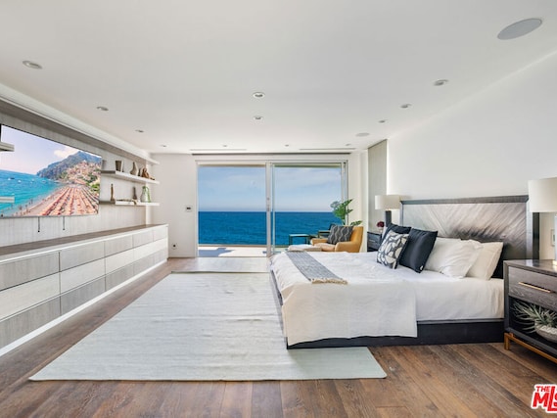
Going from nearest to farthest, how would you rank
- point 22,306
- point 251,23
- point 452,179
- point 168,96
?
point 251,23 → point 22,306 → point 168,96 → point 452,179

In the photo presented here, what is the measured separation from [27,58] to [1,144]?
829 millimetres

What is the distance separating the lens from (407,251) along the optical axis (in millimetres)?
3245

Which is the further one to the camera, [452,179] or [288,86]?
[452,179]

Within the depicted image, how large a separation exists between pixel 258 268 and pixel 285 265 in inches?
85.6

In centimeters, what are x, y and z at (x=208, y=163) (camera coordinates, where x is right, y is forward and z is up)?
(-171, 672, 108)

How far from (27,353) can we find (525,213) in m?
4.60

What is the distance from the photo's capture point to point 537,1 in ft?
6.01

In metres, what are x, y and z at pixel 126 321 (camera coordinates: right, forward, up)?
(-1.59, 2.87, -1.18)

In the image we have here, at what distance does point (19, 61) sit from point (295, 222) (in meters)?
10.8

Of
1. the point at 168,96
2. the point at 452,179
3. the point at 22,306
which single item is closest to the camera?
the point at 22,306

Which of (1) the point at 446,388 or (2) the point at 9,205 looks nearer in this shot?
(1) the point at 446,388

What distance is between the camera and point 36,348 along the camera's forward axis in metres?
2.35

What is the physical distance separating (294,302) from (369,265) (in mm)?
1289

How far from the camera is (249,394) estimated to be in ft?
6.02

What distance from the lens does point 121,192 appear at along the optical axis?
5.20m

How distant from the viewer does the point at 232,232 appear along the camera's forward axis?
554 inches

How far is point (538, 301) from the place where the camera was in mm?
2181

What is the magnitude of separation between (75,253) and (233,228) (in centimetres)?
1183

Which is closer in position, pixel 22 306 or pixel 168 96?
pixel 22 306

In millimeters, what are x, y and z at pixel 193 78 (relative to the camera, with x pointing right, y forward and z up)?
(-842, 2730, 1278)

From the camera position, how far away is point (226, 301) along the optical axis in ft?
11.5

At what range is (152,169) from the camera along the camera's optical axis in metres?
6.58
